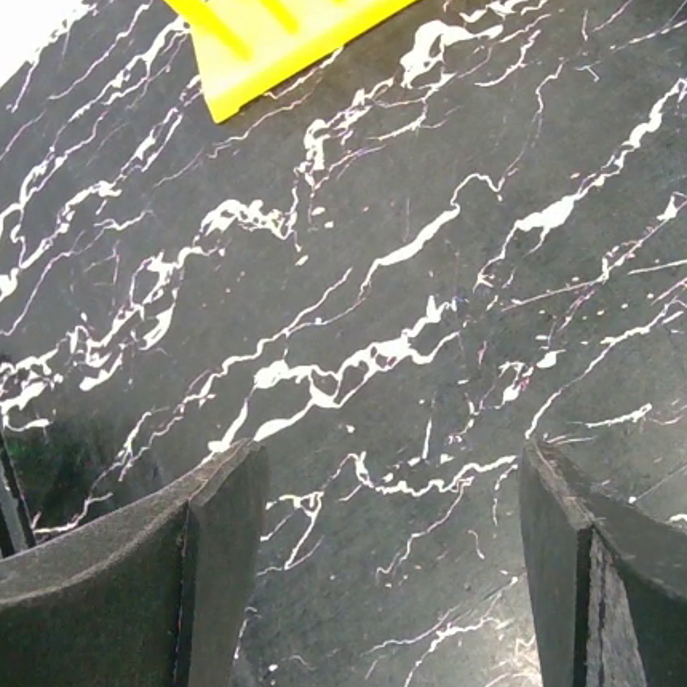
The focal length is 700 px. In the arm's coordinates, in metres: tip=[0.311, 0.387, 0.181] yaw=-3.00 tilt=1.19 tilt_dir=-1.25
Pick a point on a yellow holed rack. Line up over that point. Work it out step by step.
Yellow holed rack: pixel (270, 26)
Spot straight below the gripper: (558, 511)
Gap right in the picture ≈ -0.143 m
Gap up in the picture ≈ 0.280 m
Picture right, in the arm's axes = (cos(yaw), sin(yaw)) = (cos(-3.00), sin(-3.00)) = (-0.990, -0.141)
Picture up, in the arm's axes = (-sin(yaw), cos(yaw)) = (0.141, -0.990)
Move = gap right · picture right + gap up · picture up = -0.143 · (-0.990, -0.141) + 0.280 · (0.141, -0.990) = (0.181, -0.257) m
New position = tip + move = (0.311, 0.387) + (0.181, -0.257) = (0.492, 0.130) m
Distance to move = √(0.181² + (-0.257)²) = 0.314 m
Already lined up (within 0.02 m)? 0.314 ≥ 0.02, so no
